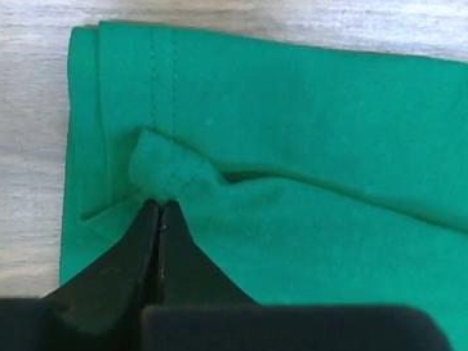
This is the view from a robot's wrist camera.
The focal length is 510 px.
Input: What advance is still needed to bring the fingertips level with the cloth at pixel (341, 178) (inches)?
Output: 0.5 in
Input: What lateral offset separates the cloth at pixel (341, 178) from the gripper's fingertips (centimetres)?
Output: right 5.7 cm
